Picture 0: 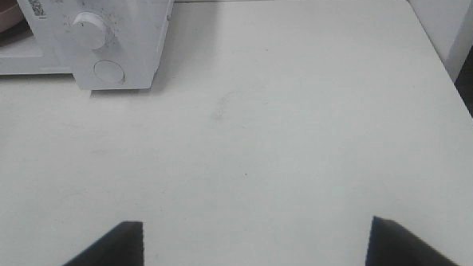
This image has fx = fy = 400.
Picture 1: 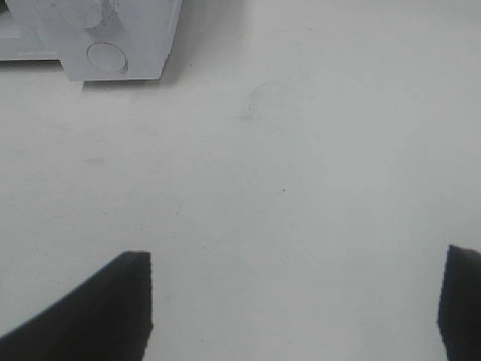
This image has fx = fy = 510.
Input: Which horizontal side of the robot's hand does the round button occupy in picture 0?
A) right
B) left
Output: B
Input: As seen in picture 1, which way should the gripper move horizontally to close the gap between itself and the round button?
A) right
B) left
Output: B
